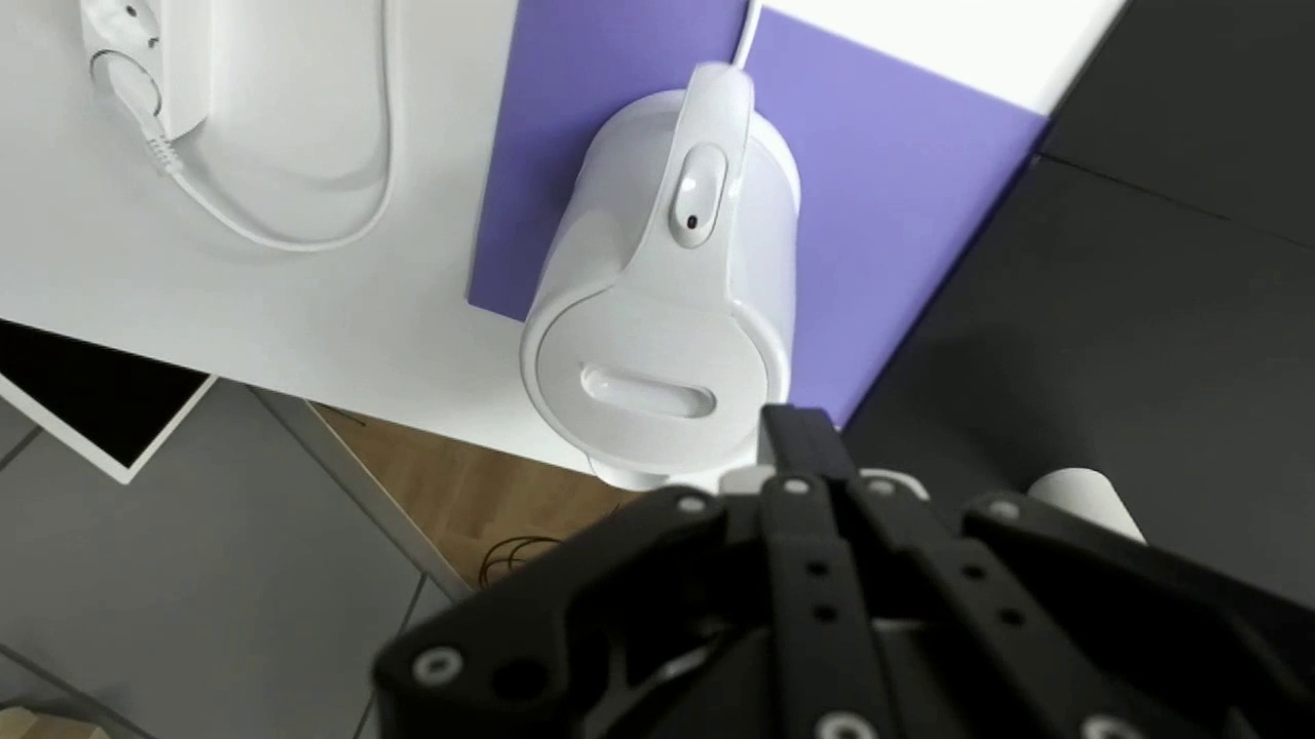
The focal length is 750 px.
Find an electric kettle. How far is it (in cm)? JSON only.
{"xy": [663, 287], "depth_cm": 30.3}
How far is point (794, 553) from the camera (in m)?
0.101
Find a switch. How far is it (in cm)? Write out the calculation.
Location: (699, 193)
Edges: (684, 246), (711, 144)
Span in the image = √((711 - 684)² + (246 - 144)²) = 106 px
Physical span ≈ 4.0 cm
Depth = focal length × physical span / span in the image = 750 × 4.0 / 106 = 28.3 cm
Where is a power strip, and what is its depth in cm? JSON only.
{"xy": [177, 62], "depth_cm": 42.8}
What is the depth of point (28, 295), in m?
0.602
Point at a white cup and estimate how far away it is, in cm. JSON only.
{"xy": [1078, 496], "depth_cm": 54.9}
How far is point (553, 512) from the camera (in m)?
2.004
